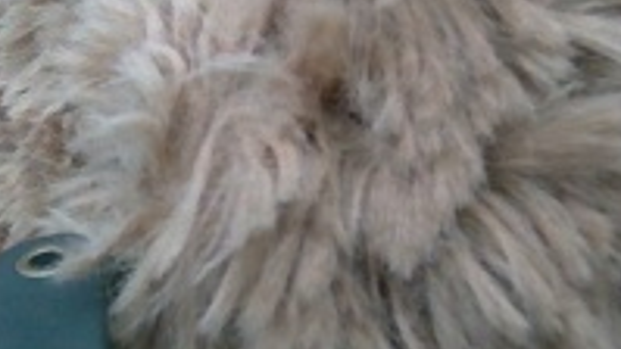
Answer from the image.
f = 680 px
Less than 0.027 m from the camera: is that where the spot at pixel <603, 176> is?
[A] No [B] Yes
A

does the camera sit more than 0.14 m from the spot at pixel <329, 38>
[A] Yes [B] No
B

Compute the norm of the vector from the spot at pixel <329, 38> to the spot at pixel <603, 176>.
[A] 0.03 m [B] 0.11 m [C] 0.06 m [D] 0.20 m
A

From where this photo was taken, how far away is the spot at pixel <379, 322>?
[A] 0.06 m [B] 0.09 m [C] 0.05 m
A

